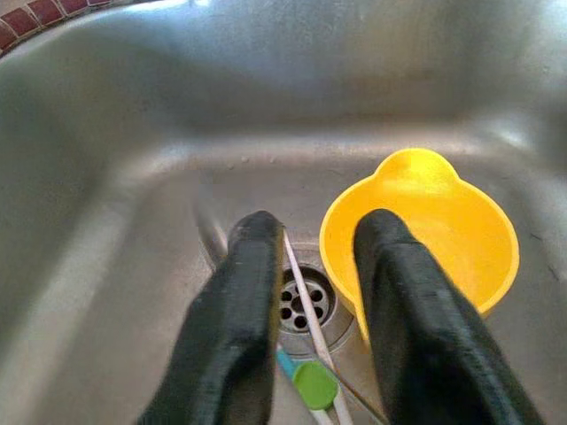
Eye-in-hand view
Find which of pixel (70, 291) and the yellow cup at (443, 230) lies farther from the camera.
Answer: pixel (70, 291)
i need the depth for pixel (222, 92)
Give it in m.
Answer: 0.292m
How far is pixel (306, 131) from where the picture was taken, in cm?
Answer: 31.0cm
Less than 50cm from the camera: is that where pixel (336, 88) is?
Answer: yep
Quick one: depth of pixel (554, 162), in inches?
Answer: 9.9in
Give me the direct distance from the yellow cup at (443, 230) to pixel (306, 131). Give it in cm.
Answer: 14.8cm
